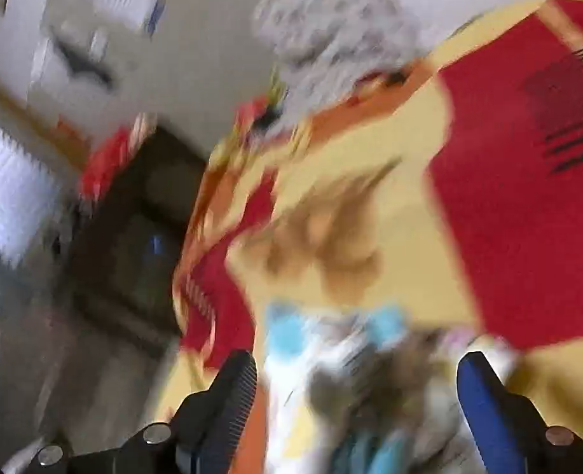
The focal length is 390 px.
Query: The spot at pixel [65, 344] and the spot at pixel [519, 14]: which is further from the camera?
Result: spot at pixel [65, 344]
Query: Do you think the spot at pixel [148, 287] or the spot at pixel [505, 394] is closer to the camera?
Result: spot at pixel [505, 394]
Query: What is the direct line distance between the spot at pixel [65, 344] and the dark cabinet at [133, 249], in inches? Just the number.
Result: 29.4
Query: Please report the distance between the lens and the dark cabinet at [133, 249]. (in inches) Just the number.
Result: 92.2
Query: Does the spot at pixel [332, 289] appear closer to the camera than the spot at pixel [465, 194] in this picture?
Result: no
